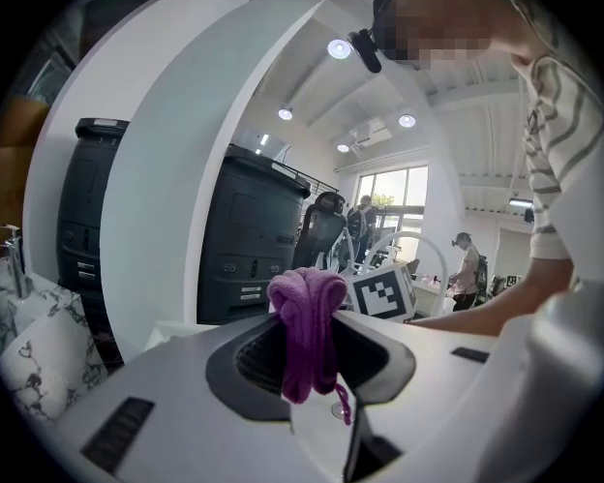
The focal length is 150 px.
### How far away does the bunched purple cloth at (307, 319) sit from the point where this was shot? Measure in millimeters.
The camera is 88 mm from the bunched purple cloth at (307, 319).

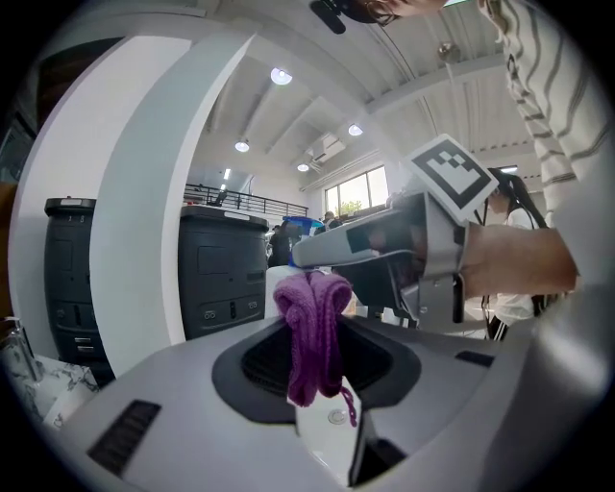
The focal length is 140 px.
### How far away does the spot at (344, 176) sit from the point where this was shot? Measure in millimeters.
The camera is 5844 mm from the spot at (344, 176).

